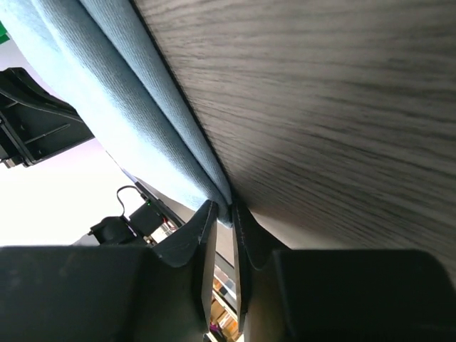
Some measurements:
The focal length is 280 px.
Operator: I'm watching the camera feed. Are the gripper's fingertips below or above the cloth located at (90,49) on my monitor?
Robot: In the picture, the gripper's fingertips are below the cloth located at (90,49).
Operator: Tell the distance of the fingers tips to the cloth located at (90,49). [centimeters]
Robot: 9.2 centimeters, roughly.
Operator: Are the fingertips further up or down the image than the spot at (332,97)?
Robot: In the image, the fingertips appear further down.
